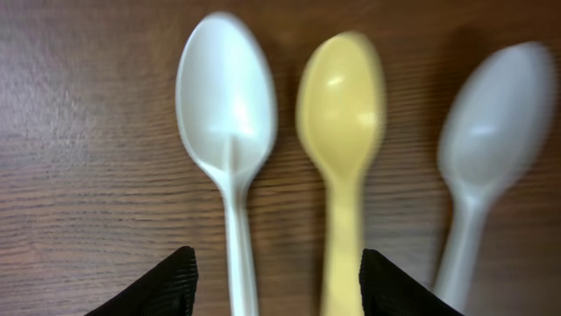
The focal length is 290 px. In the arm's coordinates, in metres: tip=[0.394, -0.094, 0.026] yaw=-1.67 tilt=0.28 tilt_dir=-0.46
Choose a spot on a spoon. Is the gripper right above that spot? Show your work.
Spoon: at (224, 90)
Where the gripper would land: (270, 219)
Gap right in the picture ~ -0.018 m
Gap up in the picture ~ 0.058 m
Picture right, in the arm's axes = (cos(yaw), sin(yaw)) = (cos(-1.67), sin(-1.67)) = (-0.099, -0.995)
Picture up, in the arm's axes = (-sin(yaw), cos(yaw)) = (0.995, -0.099)
Move = gap right * picture right + gap up * picture up = -0.018 * (-0.099, -0.995) + 0.058 * (0.995, -0.099) = (0.059, 0.012) m
Goal = tip + move = (0.394, -0.094) + (0.059, 0.012) = (0.453, -0.082) m
Length of the move = sqrt(0.059**2 + 0.012**2) = 0.060 m
Lined up (within 0.02 m)? 0.060 >= 0.02, so no
